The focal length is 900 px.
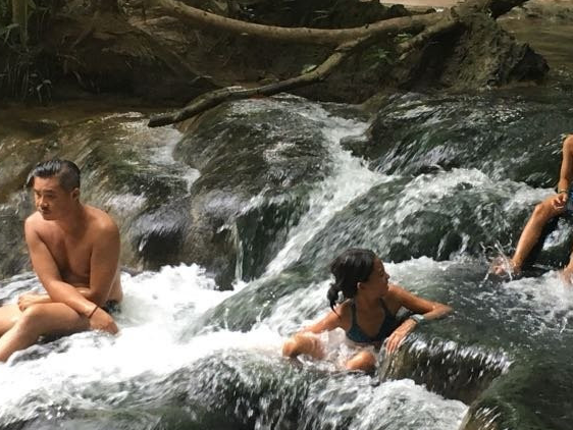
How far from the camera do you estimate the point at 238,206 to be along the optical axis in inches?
232

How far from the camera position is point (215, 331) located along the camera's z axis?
4.78m

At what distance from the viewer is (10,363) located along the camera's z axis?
4.24m

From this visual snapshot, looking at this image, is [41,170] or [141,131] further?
[141,131]

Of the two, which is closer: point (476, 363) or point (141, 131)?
point (476, 363)

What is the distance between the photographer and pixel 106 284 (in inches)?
186

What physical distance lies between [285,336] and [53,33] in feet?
16.6

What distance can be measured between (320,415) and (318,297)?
1108 millimetres

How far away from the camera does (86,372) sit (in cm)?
415

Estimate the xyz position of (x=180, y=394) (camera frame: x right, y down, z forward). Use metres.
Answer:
(-0.46, 0.78, 3.93)

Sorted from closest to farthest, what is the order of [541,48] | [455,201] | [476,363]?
[476,363], [455,201], [541,48]

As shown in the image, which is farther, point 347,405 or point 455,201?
point 455,201

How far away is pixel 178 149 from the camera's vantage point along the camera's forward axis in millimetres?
7120

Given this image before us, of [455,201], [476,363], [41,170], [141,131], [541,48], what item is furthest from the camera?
[541,48]

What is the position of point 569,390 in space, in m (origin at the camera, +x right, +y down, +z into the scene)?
(1.03, 0.64, 3.21)

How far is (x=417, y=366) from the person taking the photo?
374cm

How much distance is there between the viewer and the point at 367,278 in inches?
152

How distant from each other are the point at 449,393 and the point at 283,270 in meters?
1.94

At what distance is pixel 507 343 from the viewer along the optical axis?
12.1 feet

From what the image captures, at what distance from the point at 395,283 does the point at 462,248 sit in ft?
2.07

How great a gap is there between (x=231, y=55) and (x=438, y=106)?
301cm

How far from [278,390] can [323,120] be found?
3.71 meters

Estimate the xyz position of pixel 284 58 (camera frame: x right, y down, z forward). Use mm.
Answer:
(-13, -1558, 8932)
